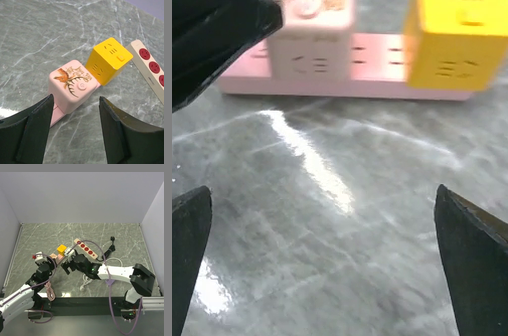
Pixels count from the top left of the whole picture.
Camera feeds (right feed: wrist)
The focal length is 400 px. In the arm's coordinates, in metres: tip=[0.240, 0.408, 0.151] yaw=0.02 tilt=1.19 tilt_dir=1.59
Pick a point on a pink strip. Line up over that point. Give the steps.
Pink strip: at (372, 60)
Where the gripper would land: (326, 235)
Error right in the image ≈ 0.033 m
Error up in the image ≈ 0.124 m
Image right, in the arm's axes = (cos(yaw), sin(yaw)) = (cos(0.02), sin(0.02)) = (1.000, 0.020)
Image up, in the arm's axes = (-sin(yaw), cos(yaw)) = (-0.020, 1.000)
Move = error right * image right + error up * image up = 0.033 * (1.000, 0.020) + 0.124 * (-0.020, 1.000) = (0.031, 0.125) m
Goal = tip + move = (0.240, 0.408) + (0.031, 0.125) = (0.271, 0.533) m
Length of the move = sqrt(0.031^2 + 0.125^2) = 0.129 m
Lined up to begin with (within 0.02 m)? 0.129 >= 0.02, so no
